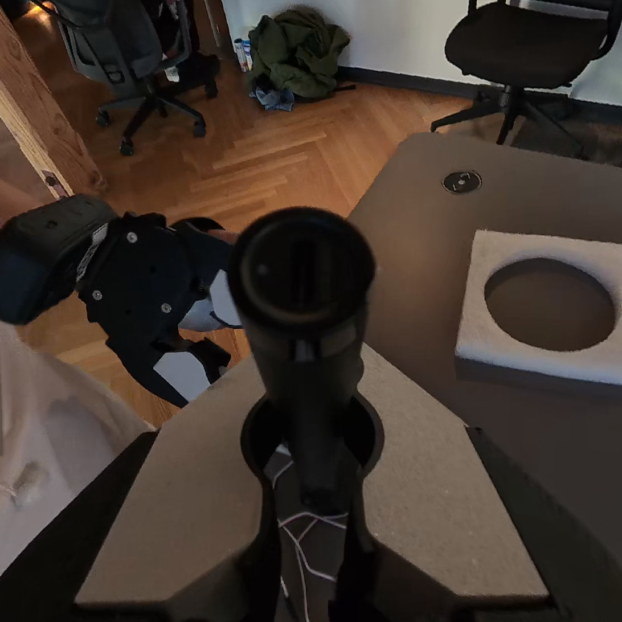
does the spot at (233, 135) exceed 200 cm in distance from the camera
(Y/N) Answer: Y
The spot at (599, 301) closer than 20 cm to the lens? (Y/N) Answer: N
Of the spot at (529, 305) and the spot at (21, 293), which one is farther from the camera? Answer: the spot at (529, 305)
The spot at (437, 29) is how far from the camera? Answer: 240.5 cm
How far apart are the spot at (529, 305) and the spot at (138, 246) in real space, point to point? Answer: 26.9 cm
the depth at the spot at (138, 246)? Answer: 26.6 cm
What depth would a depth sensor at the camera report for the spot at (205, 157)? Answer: 251.1 cm
